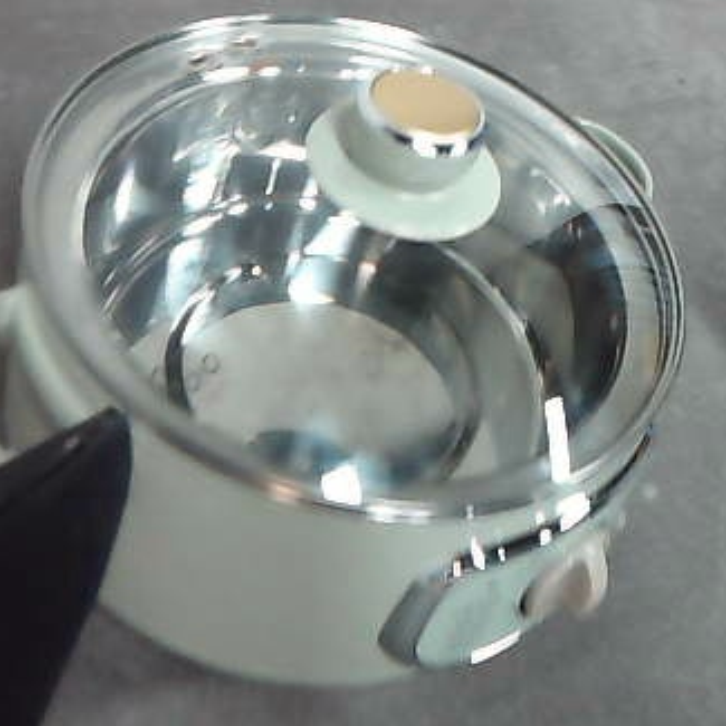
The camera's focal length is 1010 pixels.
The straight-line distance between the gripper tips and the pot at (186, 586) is 23.1 cm.
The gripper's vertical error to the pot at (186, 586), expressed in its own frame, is 14.9 cm down.
